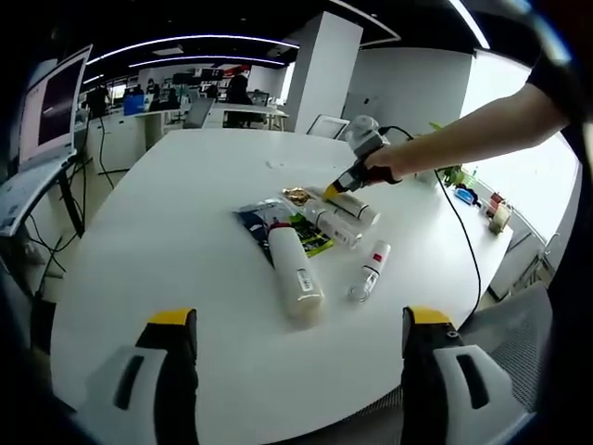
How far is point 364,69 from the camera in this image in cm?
276.5

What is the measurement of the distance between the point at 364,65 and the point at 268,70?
351.9cm

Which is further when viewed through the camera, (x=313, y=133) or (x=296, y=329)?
(x=313, y=133)

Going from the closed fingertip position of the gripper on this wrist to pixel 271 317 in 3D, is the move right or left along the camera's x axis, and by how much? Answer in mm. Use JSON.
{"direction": "left", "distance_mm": 31}

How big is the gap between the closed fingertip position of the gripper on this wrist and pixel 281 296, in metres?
0.116

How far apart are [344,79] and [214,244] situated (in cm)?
316.4

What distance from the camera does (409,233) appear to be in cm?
42.3

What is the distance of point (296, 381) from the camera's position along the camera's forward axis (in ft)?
0.479

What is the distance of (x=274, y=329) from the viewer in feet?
0.630

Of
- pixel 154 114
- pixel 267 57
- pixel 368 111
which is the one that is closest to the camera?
pixel 154 114

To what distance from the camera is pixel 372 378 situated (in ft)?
0.505

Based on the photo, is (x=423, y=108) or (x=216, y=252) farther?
(x=423, y=108)

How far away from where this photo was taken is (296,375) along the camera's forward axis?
0.497 feet

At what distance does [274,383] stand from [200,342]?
8.6 centimetres

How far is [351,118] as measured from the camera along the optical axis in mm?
3304

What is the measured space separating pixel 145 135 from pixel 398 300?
3.095 metres

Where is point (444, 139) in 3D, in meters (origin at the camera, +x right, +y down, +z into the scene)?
(0.241, -0.138, 0.242)

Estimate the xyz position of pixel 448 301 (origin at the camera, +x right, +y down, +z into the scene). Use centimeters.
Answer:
(27.2, 14.7, 26.0)

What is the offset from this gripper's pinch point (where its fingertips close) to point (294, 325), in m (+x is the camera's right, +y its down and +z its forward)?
(-0.005, 0.068, 0.076)

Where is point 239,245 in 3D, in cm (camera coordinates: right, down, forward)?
(-9.3, 3.6, 28.5)

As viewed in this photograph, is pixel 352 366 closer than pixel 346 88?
Yes

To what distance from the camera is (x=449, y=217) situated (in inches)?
23.59

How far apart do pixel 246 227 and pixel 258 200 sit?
0.321 ft

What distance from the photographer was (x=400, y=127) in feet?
8.003

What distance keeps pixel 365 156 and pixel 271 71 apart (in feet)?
21.427

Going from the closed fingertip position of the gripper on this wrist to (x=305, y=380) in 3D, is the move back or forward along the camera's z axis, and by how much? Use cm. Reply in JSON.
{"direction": "forward", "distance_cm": 2.4}

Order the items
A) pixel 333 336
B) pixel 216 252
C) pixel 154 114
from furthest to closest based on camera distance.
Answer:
pixel 154 114
pixel 216 252
pixel 333 336
